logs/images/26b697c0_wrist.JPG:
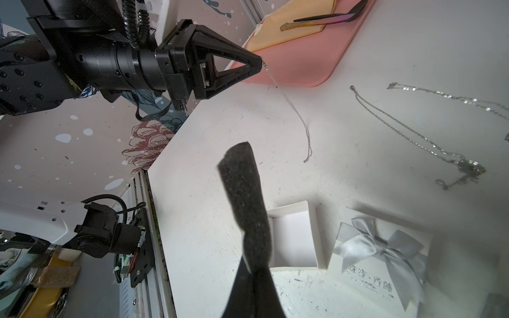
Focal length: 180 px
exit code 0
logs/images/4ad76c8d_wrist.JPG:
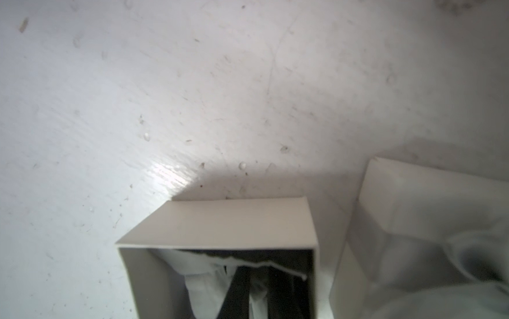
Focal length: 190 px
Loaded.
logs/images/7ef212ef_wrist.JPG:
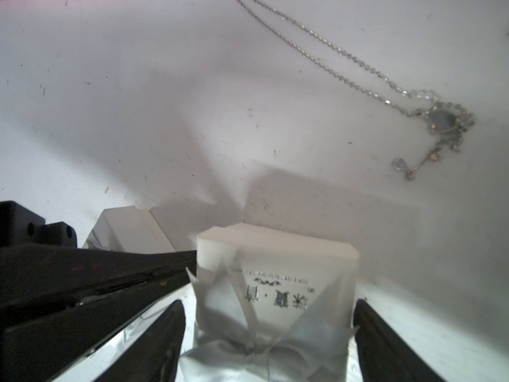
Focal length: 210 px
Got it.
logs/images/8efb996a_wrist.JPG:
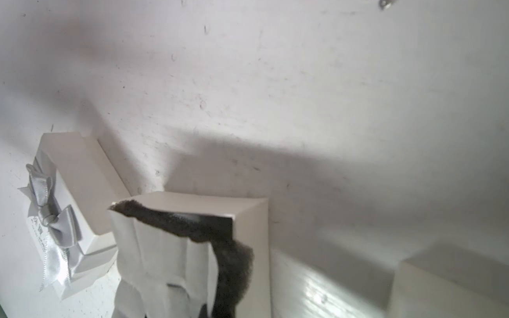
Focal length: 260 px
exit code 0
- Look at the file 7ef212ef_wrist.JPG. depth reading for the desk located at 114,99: 21 centimeters
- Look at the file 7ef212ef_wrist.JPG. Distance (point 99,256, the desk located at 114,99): 16 centimeters
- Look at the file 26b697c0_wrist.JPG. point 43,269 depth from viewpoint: 54 centimeters
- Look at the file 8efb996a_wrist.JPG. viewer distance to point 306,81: 11 centimeters
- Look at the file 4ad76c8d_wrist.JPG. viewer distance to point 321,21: 7 centimeters
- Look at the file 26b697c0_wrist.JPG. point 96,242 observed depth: 37 centimeters
